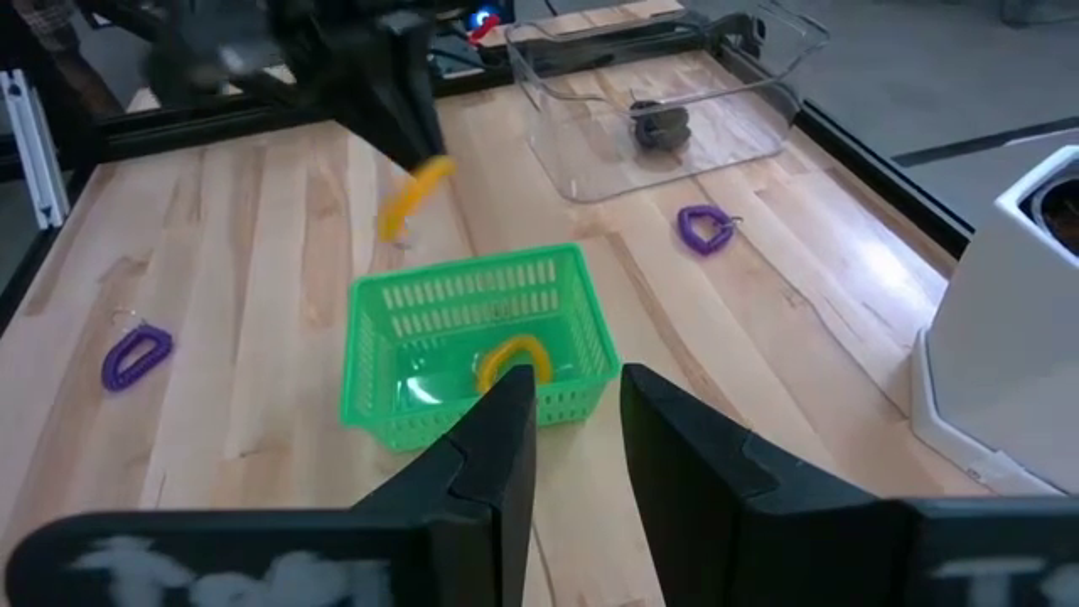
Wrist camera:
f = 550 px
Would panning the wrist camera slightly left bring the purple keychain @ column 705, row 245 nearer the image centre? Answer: no
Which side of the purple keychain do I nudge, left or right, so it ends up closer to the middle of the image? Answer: right
